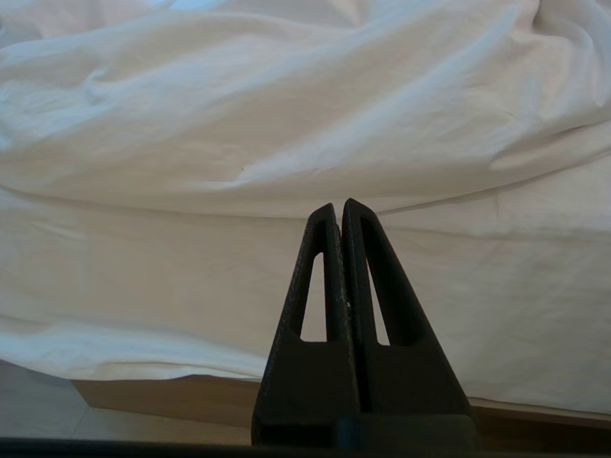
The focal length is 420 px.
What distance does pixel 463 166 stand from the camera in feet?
1.070

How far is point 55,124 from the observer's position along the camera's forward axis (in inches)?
14.21

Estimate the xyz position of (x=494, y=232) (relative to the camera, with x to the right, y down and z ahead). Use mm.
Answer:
(164, 3, 360)

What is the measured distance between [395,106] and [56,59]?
0.979 ft

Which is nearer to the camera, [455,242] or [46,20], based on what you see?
[455,242]

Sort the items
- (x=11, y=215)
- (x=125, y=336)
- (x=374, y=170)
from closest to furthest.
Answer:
(x=374, y=170)
(x=11, y=215)
(x=125, y=336)

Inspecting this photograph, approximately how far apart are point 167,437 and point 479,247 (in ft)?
2.134

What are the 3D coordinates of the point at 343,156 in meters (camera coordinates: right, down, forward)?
(0.030, -0.058, 0.333)

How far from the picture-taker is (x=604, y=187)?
1.172ft

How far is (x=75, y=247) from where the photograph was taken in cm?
45.1

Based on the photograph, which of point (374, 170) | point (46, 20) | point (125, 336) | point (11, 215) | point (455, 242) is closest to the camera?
point (374, 170)

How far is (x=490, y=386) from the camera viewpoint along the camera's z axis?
43.4 centimetres

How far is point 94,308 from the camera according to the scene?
1.654 feet

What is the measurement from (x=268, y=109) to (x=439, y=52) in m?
0.146

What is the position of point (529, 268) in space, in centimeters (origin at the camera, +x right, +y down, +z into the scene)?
(19.9, 3.5, 36.7)

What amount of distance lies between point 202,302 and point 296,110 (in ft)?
0.801

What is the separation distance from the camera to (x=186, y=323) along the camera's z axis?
0.489 m

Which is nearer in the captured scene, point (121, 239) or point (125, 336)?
point (121, 239)

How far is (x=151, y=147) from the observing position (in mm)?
347

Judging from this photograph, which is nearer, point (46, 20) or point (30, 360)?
point (46, 20)

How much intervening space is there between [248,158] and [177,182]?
66 millimetres

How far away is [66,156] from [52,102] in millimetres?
51

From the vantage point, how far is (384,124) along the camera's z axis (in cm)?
32.8
